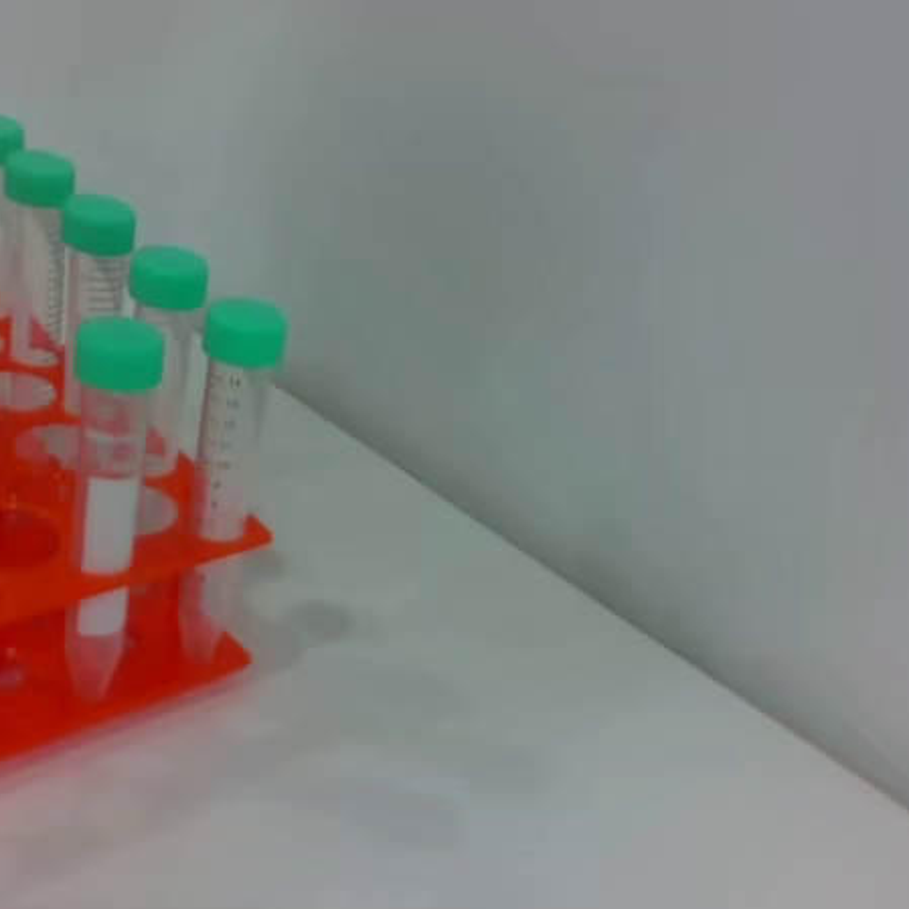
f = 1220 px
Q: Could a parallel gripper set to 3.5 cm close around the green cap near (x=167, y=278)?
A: yes
